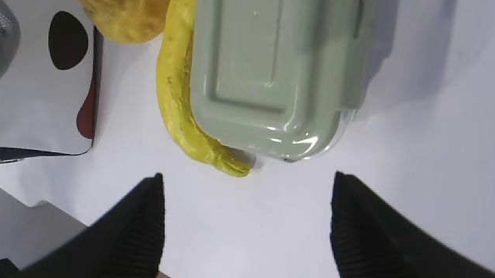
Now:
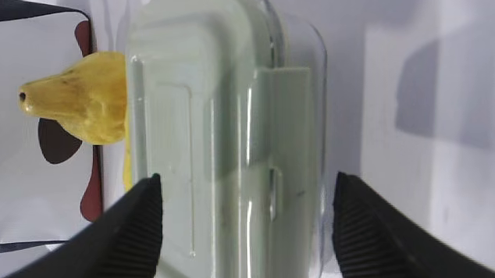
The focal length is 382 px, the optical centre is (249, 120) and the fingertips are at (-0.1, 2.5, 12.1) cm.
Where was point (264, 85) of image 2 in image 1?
out of view
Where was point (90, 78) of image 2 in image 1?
out of view
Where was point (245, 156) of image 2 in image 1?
out of view
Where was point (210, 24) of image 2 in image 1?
out of view
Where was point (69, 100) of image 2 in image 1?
out of view
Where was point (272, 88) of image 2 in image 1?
out of view
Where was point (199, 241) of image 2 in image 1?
[280, 70]
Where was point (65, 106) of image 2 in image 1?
out of view
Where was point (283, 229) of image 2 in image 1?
[361, 46]
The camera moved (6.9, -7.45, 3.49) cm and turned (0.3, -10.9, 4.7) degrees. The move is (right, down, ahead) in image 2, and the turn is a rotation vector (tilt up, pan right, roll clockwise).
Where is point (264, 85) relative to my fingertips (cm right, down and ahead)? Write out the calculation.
In image 1: out of view, so can't triangulate
Depth by eye ≈ 11.9 cm
Right of the camera = (x - centre x) * depth / focal length = (264 - 249) * 11.9 / 382 = 0.5 cm
Down from the camera = (y - centre y) * depth / focal length = (85 - 120) * 11.9 / 382 = -1.1 cm
Offset = (right, down, depth) - fingertips = (0.5, -1.1, 11.9) - (-0.1, 2.5, 12.1) = (0.6, -3.6, -0.2) cm
Between the fingers? no
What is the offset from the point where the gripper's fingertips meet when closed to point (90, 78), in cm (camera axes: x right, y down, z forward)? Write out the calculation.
In image 1: out of view, so can't triangulate
Depth by eye ≈ 26.3 cm
Right of the camera = (x - centre x) * depth / focal length = (90 - 249) * 26.3 / 382 = -10.9 cm
Down from the camera = (y - centre y) * depth / focal length = (78 - 120) * 26.3 / 382 = -2.9 cm
Offset = (right, down, depth) - fingertips = (-10.9, -2.9, 26.3) - (-0.1, 2.5, 12.1) = (-10.8, -5.4, 14.2) cm
Between the fingers? no
